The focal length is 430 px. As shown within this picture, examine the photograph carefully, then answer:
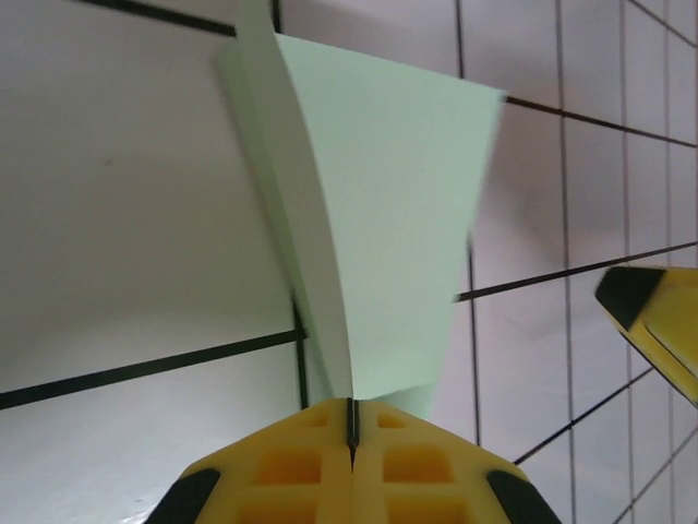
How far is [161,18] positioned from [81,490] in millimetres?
131

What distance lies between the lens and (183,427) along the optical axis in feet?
0.42

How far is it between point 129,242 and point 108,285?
1.3cm

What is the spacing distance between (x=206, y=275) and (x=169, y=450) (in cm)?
5.2

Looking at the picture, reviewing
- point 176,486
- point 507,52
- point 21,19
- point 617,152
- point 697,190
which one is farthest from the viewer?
point 697,190

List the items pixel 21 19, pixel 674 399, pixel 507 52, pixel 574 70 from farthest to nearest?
pixel 674 399
pixel 574 70
pixel 507 52
pixel 21 19

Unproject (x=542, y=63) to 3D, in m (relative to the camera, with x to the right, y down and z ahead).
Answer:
(0.116, -0.119, 0.253)

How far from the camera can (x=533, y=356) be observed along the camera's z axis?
0.25 meters

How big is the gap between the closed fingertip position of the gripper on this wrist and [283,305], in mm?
63

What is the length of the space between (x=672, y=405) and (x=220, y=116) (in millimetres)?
481

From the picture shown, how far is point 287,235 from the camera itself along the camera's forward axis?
14.9 centimetres

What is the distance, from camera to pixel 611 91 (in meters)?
0.31

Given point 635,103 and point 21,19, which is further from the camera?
point 635,103

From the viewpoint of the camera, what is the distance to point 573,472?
28.5cm

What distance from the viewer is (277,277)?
0.15 m

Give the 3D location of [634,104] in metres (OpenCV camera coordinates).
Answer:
(0.229, -0.128, 0.341)

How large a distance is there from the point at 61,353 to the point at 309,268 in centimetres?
7.5

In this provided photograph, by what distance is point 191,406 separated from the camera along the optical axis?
5.10 inches

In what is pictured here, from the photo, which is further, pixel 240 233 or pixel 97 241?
pixel 240 233

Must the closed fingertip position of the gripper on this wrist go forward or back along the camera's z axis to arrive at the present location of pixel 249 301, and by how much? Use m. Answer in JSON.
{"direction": "forward", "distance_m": 0.047}

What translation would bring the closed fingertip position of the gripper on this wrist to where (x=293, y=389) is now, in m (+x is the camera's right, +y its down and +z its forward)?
(-0.020, 0.010, 0.058)

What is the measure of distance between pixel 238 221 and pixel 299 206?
21 mm

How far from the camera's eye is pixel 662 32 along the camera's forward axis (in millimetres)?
377

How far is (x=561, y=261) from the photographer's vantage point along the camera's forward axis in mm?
270

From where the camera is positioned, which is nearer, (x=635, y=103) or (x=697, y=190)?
(x=635, y=103)

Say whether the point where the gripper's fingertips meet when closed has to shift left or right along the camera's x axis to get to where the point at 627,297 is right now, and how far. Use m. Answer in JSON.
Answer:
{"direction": "right", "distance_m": 0.116}

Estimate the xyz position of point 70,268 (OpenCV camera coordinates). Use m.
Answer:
(-0.071, 0.001, 0.110)
